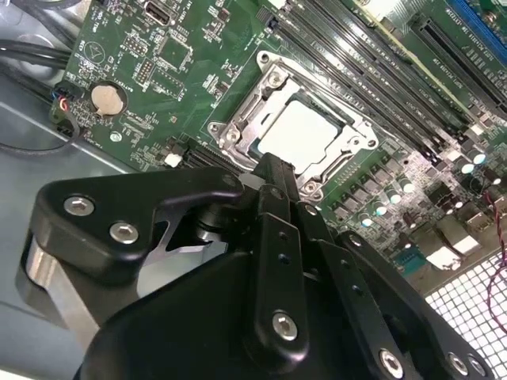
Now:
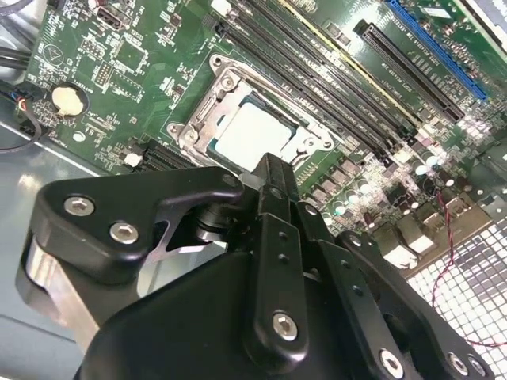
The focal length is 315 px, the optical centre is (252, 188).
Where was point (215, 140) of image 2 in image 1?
[258, 140]
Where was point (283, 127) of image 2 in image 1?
[330, 126]
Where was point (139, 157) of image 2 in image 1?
[180, 158]
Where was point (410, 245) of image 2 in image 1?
[454, 245]
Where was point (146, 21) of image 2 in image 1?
[193, 16]
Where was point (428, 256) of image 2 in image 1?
[473, 257]
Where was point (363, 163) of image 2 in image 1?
[406, 162]
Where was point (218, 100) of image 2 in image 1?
[263, 98]
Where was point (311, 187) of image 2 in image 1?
[352, 187]
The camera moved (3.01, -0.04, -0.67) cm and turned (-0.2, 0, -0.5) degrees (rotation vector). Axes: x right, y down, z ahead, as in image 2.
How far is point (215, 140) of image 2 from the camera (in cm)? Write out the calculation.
Same point in image 1: (258, 140)
Lens distortion: small
With the camera's turn undone = (258, 140) rotated by (0.2, 0, 0.5) degrees = (258, 139)
Parallax in x = 258 - 215 = 43 px
Pixels from centre = 258 - 252 = 6 px
Depth = (focal length × move right - pixels from centre × move ahead) / parallax = (315 × 3.01 - 6 × (-0.67)) / 43 = (948.15 - (-4.02)) / 43 = 952.17 / 43 = 22.1 cm
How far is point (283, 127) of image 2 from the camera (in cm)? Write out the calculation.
Same point in image 1: (330, 126)
Lens distortion: small
With the camera's turn undone = (330, 126) rotated by (0.2, 0, 0.5) degrees = (331, 126)
Parallax in x = 331 - 283 = 48 px
Pixels from centre = 331 - 252 = 79 px
Depth = (focal length × move right - pixels from centre × move ahead) / parallax = (315 × 3.01 - 79 × (-0.67)) / 48 = (948.15 - (-52.93)) / 48 = 1001.08 / 48 = 20.9 cm
